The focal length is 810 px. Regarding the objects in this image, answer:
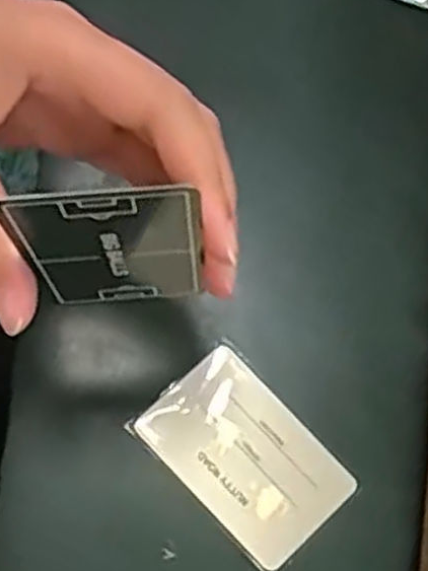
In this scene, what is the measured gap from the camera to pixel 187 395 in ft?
1.113

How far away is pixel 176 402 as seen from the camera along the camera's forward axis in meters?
0.338

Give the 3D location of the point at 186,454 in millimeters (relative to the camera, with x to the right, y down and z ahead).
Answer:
(-12, 71, 332)

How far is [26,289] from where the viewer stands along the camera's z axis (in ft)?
0.807

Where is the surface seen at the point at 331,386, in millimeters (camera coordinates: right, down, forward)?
(51, 44, 346)

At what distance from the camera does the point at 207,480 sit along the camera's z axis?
33.0 centimetres

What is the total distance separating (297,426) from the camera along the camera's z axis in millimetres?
339

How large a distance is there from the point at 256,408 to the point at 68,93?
0.152 meters

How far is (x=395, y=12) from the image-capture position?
413mm

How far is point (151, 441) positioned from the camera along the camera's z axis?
0.333 m

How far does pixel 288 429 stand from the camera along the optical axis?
338mm

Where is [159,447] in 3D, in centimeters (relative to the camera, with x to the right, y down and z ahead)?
(-2.3, 6.8, 33.3)

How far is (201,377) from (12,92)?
14.2cm

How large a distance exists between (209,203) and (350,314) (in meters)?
0.141

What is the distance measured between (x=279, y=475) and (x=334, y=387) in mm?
45

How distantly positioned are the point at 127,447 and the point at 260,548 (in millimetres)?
69

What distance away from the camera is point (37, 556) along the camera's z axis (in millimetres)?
320
